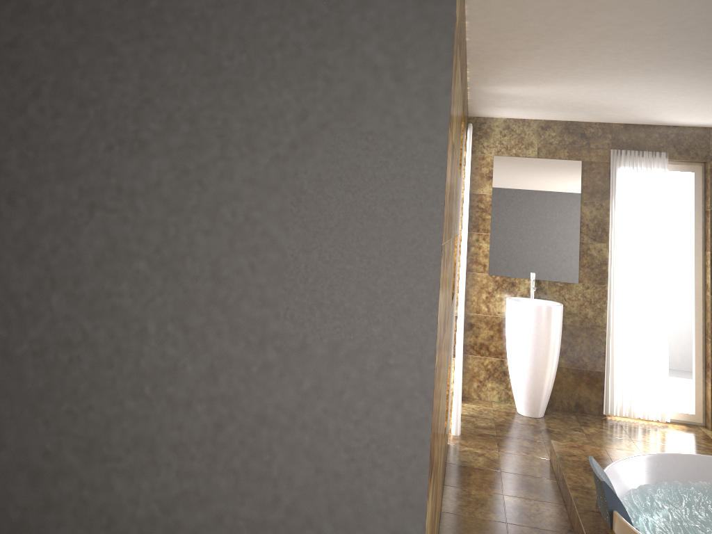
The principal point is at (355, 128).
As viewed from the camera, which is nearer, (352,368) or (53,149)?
(352,368)

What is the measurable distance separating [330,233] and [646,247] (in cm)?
427

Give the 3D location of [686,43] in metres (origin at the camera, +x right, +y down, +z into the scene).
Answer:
(1.69, -0.44, 3.08)

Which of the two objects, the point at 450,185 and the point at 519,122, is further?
the point at 519,122

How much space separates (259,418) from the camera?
180cm

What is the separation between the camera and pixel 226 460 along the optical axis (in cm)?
180

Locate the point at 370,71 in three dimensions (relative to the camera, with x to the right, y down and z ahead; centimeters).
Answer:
(5, -18, 190)

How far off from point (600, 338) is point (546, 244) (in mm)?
890

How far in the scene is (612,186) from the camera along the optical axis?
5270 mm

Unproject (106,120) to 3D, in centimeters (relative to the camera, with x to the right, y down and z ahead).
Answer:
(-85, -3, 205)

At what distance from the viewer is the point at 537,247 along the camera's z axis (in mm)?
5337

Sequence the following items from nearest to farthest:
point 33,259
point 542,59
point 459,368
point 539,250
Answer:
point 33,259
point 542,59
point 459,368
point 539,250

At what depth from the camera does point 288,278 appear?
6.06ft

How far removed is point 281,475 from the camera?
1.76 m

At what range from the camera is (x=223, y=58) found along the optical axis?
2.00m

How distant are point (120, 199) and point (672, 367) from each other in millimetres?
7502

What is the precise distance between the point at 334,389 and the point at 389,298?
0.31 meters

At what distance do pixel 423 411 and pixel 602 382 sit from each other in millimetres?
4082

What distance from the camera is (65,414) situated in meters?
1.91

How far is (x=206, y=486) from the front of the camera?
1796mm

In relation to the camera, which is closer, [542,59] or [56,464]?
[56,464]

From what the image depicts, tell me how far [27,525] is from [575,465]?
9.85ft

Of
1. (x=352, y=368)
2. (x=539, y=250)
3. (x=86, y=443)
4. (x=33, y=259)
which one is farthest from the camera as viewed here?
(x=539, y=250)
